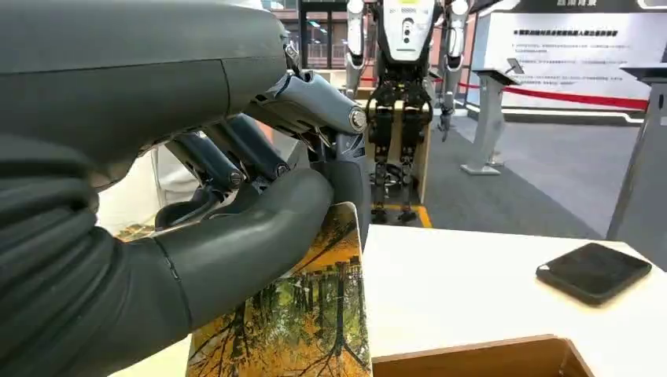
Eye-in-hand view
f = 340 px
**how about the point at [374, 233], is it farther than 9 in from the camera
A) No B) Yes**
B

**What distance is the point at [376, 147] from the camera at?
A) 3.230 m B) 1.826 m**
B

